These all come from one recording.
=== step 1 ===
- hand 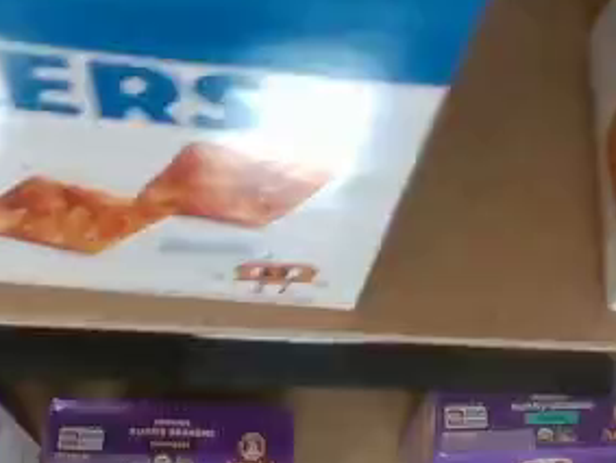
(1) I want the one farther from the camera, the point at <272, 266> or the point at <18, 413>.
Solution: The point at <18, 413>
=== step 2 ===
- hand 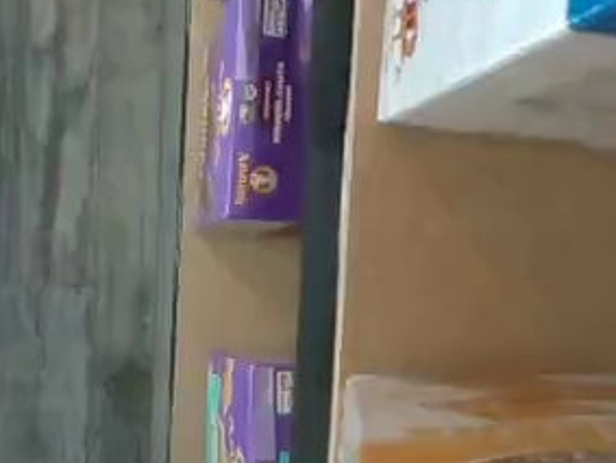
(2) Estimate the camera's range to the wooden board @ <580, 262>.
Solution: Around 13.1 in
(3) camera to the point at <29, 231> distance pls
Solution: Around 41.0 in
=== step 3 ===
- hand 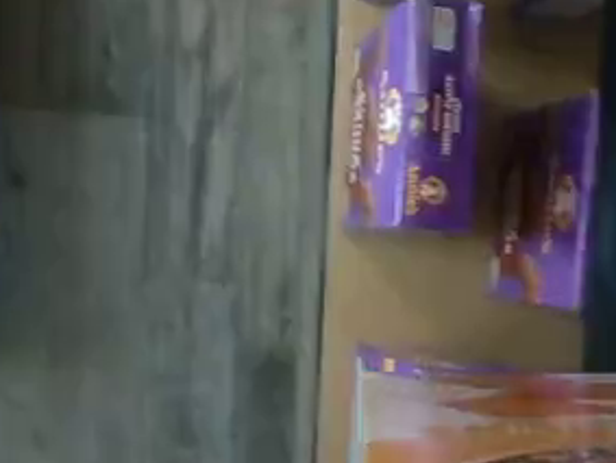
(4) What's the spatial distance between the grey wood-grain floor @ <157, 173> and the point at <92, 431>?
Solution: Around 8.4 in
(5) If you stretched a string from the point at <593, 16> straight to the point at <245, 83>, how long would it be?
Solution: Around 11.1 in
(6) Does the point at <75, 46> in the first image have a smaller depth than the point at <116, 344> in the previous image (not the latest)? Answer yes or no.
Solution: Yes
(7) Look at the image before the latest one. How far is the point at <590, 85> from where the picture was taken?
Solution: Around 9.4 in
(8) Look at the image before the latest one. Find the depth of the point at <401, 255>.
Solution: Around 12.8 in
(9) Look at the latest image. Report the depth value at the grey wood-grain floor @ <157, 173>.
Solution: Around 42.0 in
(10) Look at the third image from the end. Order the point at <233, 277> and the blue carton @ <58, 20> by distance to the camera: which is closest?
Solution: The blue carton @ <58, 20>
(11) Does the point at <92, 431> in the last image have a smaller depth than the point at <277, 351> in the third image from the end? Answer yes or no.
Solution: No
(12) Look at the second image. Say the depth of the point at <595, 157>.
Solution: Around 13.1 in
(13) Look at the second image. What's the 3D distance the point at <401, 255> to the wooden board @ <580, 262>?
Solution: Around 1.8 in
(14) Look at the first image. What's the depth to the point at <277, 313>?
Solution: Around 12.3 in
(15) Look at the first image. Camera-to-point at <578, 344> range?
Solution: Around 12.5 in
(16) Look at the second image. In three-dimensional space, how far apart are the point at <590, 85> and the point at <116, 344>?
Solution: Around 33.3 in
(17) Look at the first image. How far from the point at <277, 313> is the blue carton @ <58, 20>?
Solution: Around 5.8 in
